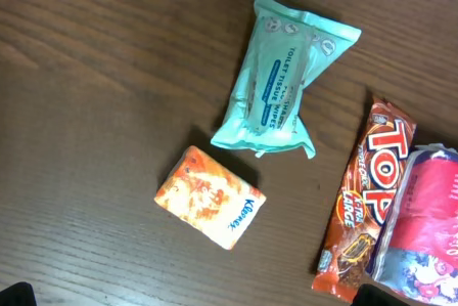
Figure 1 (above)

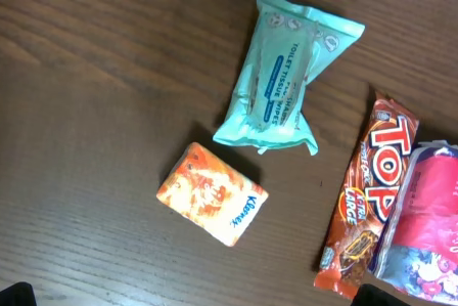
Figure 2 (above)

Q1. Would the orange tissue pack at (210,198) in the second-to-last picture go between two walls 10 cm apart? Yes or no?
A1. Yes

